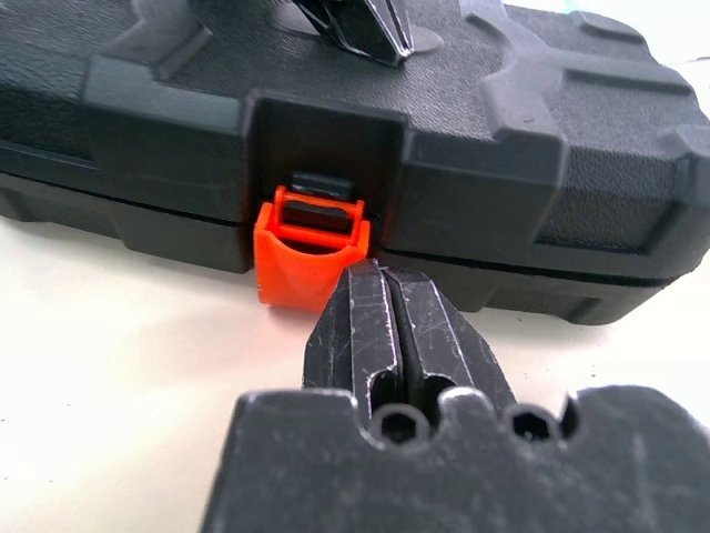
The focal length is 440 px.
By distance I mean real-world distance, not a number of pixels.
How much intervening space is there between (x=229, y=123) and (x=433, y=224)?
2.17 inches

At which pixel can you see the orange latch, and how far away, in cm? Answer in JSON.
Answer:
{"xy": [311, 248], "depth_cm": 11.6}

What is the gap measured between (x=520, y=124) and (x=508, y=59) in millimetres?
52

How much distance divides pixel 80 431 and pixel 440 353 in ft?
0.31

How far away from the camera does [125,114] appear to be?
10.0cm

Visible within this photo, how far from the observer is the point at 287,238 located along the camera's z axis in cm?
11.5

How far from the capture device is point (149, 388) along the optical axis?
0.11 m

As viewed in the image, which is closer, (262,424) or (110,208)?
(262,424)

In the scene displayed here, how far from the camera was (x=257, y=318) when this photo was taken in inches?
5.14

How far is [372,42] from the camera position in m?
0.13

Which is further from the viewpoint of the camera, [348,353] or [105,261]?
[105,261]

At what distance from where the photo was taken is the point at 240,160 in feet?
0.34

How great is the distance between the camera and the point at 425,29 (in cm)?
15.5

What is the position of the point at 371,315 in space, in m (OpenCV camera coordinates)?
(0.003, 0.008, 0.070)

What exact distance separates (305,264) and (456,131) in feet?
0.16

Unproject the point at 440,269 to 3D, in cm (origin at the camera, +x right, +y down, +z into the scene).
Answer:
(2.5, 0.2, 12.4)

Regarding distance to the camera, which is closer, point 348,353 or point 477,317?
point 348,353

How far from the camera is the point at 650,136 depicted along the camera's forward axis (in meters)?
0.12
